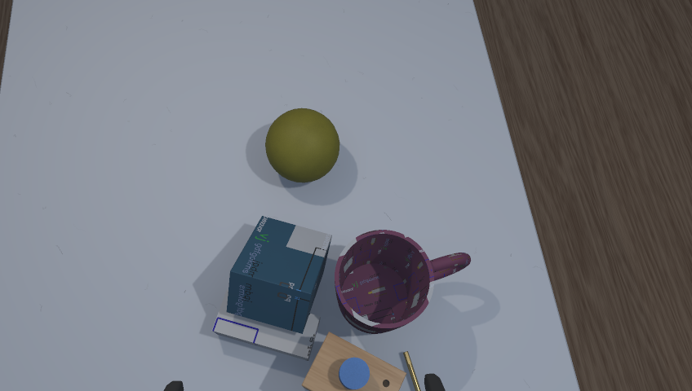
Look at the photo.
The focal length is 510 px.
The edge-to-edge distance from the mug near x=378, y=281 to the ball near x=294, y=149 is 8 cm.
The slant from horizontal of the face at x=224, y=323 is 0°.
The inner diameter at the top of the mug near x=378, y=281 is 7 cm.
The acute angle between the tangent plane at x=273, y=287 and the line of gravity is 35°.
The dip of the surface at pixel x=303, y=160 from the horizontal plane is 51°.
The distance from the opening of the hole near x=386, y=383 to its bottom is 1 cm.
